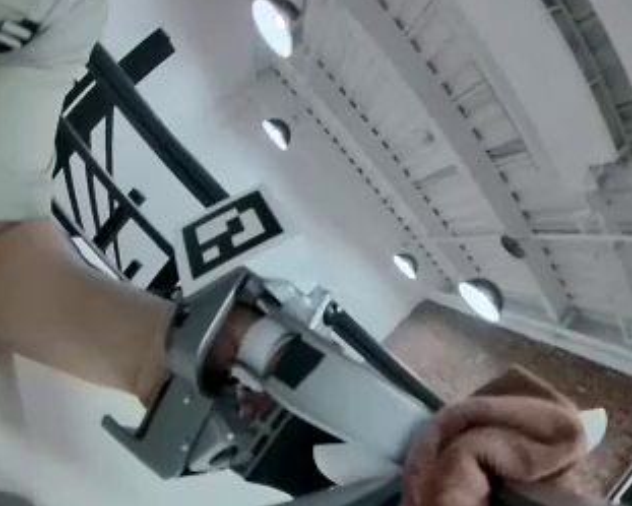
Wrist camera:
Q1. I want to know how far the spot at pixel 529,334 is from the camera. [m]
A1. 3.20

Q2. Estimate how far from the lens the spot at pixel 336,114 is. [m]
A2. 4.72

Q3. Which of these is closer to the viewer: the spot at pixel 202,301 or the spot at pixel 330,181?
A3. spot at pixel 202,301

Q4. What's the distance from my viewpoint to the spot at pixel 192,360, in m?
A4. 0.15

Q5. Work out how far the spot at pixel 529,334 is from the spot at pixel 192,360. [m]
A5. 4.22

